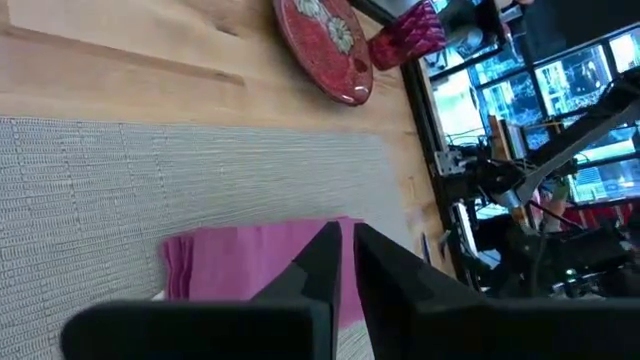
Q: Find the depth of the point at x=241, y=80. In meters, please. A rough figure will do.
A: 0.33 meters
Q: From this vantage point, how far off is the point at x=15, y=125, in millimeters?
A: 183 millimeters
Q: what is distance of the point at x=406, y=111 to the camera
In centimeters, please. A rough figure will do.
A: 65 centimeters
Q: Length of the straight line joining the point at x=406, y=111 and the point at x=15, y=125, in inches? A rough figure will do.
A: 23 inches
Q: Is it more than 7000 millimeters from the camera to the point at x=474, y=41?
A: nope
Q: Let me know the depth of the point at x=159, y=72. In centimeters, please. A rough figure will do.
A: 26 centimeters
